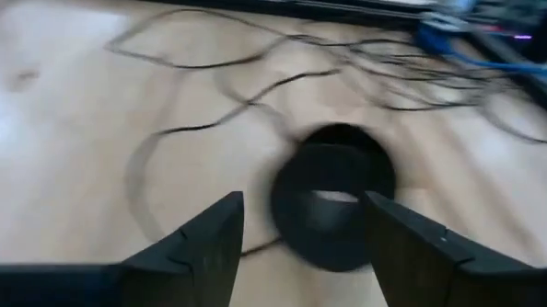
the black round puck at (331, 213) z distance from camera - 200 millimeters
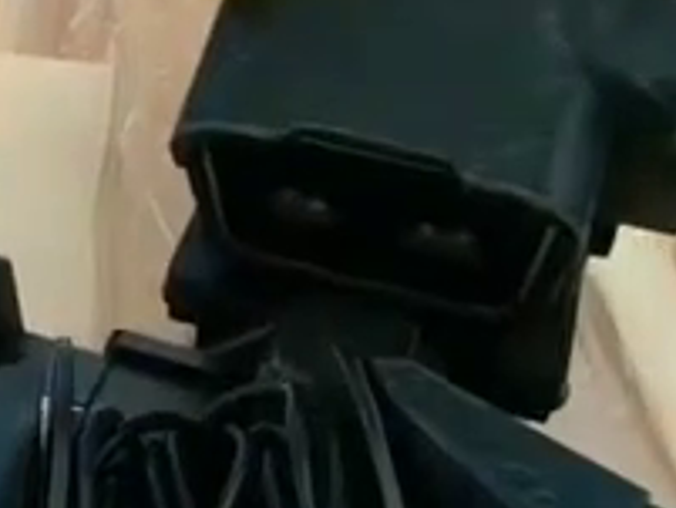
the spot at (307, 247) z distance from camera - 158 millimeters
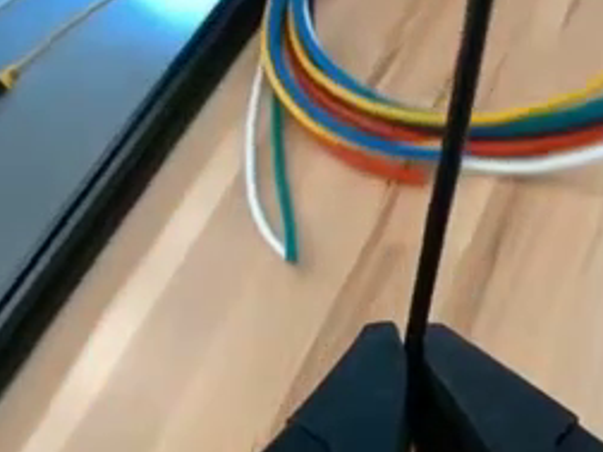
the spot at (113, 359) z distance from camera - 327 millimeters
